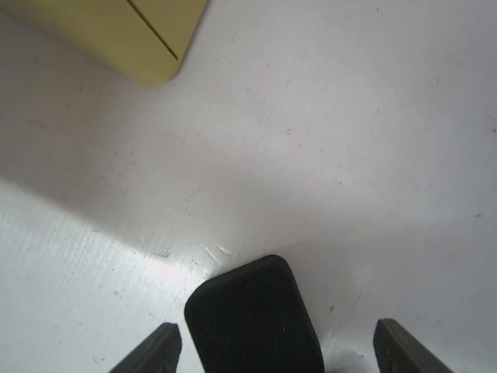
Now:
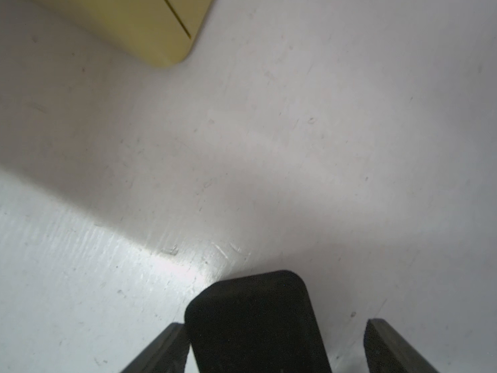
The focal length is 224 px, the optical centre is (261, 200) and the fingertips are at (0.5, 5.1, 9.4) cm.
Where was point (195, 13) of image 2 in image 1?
[181, 39]
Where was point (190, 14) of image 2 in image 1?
[176, 40]
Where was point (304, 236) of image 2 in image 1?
[285, 236]
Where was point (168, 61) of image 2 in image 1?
[158, 80]
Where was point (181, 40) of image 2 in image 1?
[169, 62]
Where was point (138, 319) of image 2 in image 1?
[133, 318]
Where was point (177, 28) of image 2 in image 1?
[164, 52]
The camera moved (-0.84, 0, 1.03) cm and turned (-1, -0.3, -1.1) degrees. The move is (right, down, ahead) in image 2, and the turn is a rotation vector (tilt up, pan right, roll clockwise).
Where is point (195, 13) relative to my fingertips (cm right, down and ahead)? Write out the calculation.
Same point in image 1: (181, 39)
Lens distortion: small
Without the rotation = (181, 39) rotated by (1, 0.3, 1.1) degrees = (184, 32)
Shift in y = 32 - 13 = 19 px
Pixels from centre = 32 - 200 = -168 px
Depth = (focal length * move down - pixels from centre * move ahead) / shift = (224 * 0 - (-168) * 1.03) / 19 = (0 - (-173.04)) / 19 = 173.04 / 19 = 9.1 cm
Right of the camera: about -2.7 cm
Down from the camera: about -7.1 cm
Offset = (right, down, depth) - fingertips = (-2.7, -7.1, 9.1) - (0.5, 5.1, 9.4) = (-3.2, -12.2, -0.3) cm
Between the fingers? no
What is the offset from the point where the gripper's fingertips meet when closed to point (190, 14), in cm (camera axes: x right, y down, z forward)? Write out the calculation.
Same point in image 1: (176, 40)
Lens distortion: small
Without the rotation = (176, 40) rotated by (1, 0.3, 1.1) degrees = (179, 33)
Shift in y = 33 - 14 = 19 px
Pixels from centre = 33 - 200 = -167 px
Depth = (focal length * move down - pixels from centre * move ahead) / shift = (224 * 0 - (-167) * 1.03) / 19 = (0 - (-172.01)) / 19 = 172.01 / 19 = 9.1 cm
Right of the camera: about -2.9 cm
Down from the camera: about -7.1 cm
Offset = (right, down, depth) - fingertips = (-2.9, -7.1, 9.1) - (0.5, 5.1, 9.4) = (-3.4, -12.2, -0.3) cm
Between the fingers? no
